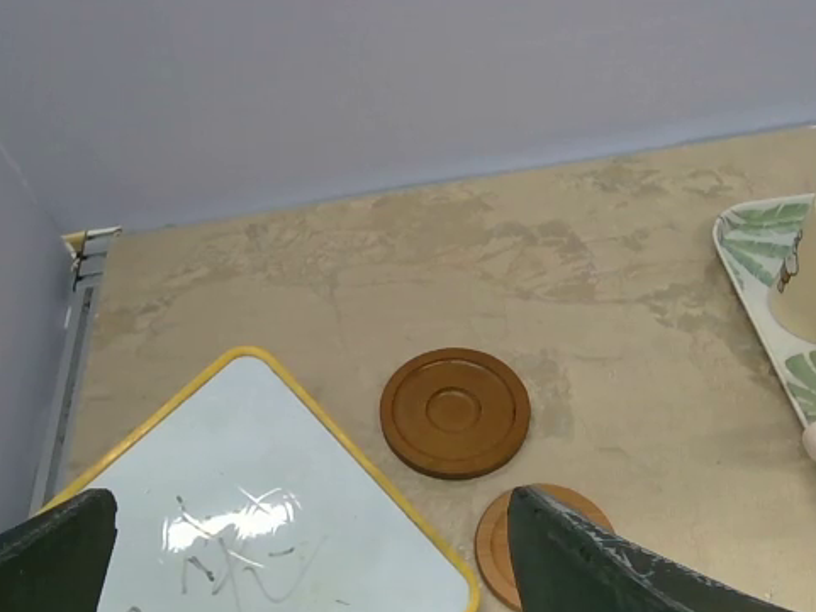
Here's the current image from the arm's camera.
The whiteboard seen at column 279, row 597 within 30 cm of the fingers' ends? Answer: Yes
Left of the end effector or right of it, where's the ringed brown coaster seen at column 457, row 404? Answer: Right
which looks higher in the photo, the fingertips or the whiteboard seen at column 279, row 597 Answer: The fingertips
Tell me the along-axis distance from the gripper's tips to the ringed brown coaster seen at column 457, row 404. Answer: Approx. 24.3 cm
